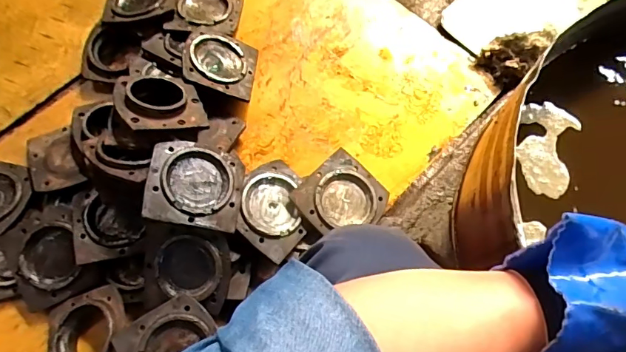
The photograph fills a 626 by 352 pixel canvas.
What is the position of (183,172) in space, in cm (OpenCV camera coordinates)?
(-23.5, -0.6, 81.5)

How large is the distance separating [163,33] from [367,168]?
0.58 metres

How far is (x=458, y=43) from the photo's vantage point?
1019mm

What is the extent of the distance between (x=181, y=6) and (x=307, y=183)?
569 mm

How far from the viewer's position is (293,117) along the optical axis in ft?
3.25

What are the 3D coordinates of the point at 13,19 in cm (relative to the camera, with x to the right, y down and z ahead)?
(-80.1, -41.9, 120.9)

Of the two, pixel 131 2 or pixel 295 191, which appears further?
pixel 131 2

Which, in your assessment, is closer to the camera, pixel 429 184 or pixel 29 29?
pixel 429 184

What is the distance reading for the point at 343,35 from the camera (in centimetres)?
106.1

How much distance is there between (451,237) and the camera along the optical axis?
63.5 cm

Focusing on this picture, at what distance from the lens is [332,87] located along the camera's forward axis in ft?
3.31

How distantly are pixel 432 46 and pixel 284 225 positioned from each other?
537 millimetres

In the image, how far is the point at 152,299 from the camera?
2.838 ft

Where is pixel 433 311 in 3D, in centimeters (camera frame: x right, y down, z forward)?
(6.9, 7.8, 25.9)

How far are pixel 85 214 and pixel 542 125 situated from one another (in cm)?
86.0

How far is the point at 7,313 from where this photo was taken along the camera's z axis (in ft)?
3.37

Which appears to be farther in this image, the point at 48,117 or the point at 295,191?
the point at 48,117

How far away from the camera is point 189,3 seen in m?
1.10

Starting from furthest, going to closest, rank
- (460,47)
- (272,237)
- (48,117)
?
(48,117) → (460,47) → (272,237)

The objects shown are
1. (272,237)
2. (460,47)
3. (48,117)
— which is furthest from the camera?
(48,117)

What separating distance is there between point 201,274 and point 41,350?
0.45m

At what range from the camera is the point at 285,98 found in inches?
39.81

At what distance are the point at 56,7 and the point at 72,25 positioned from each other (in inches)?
3.14
